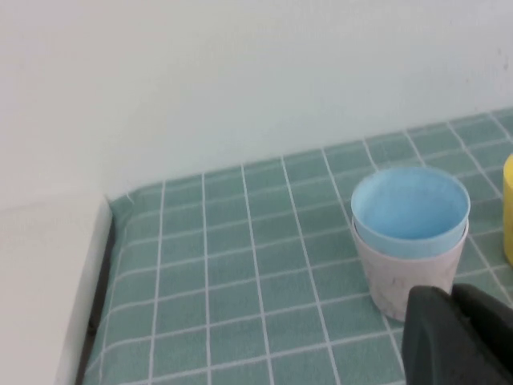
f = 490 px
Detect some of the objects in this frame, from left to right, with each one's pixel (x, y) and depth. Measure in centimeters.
- pale pink cup: [390, 280], 35.6 cm
- light blue cup: [410, 212], 38.6 cm

